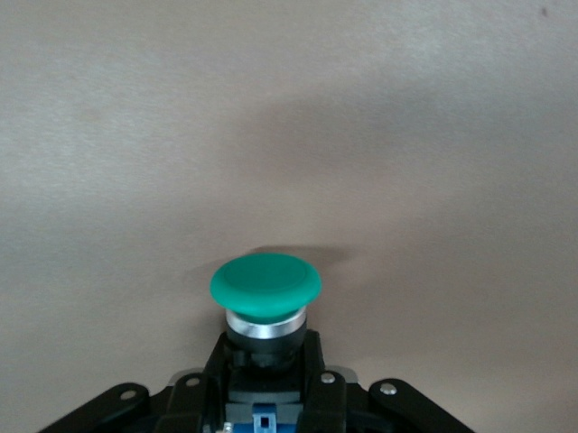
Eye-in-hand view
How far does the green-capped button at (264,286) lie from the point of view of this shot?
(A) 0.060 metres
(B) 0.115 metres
(B) 0.115 metres
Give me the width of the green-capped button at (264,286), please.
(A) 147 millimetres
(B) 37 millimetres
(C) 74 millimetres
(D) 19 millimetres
(B) 37 millimetres
